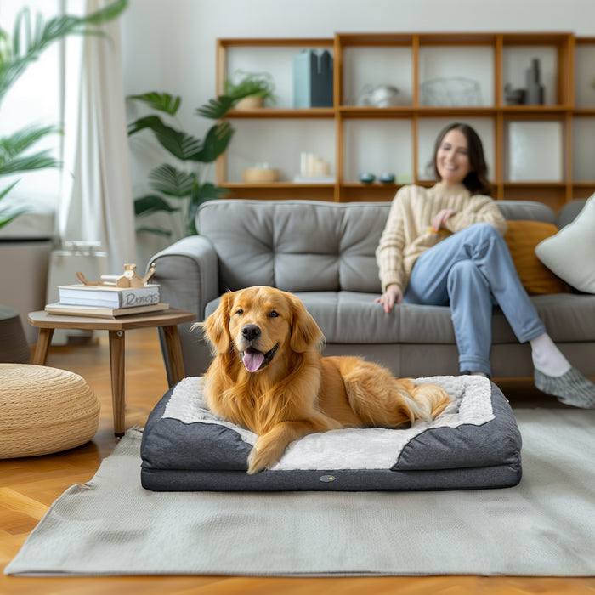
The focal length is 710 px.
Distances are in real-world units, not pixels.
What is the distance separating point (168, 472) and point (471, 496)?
74 centimetres

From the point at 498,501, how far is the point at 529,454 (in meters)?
0.45

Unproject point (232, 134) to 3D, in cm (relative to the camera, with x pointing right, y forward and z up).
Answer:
(-48, 518, 119)

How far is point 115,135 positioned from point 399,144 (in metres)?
2.10

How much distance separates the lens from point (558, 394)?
257 cm

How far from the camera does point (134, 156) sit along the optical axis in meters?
5.35

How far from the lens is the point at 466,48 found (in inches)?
209

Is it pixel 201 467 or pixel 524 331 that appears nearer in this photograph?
pixel 201 467

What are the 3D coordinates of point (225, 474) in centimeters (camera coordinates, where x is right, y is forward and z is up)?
(-18, 173, -43)

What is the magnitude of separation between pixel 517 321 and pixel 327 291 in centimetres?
95

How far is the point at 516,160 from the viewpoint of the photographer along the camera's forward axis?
17.3 ft

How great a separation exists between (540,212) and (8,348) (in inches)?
96.2

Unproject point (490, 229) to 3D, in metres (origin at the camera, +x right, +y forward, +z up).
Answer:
(0.73, 2.67, 0.26)

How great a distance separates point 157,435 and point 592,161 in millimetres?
4612

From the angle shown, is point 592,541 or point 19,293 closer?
point 592,541

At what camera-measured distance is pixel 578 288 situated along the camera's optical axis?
2900 millimetres

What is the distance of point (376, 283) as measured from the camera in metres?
3.24

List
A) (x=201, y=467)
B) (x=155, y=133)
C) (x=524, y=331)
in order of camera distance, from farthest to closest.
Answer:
(x=155, y=133) > (x=524, y=331) > (x=201, y=467)

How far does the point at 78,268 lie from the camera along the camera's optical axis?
13.6 feet

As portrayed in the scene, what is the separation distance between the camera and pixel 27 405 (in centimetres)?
201

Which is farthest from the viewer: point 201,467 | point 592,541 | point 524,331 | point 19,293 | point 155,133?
point 155,133

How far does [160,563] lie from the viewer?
1329 mm
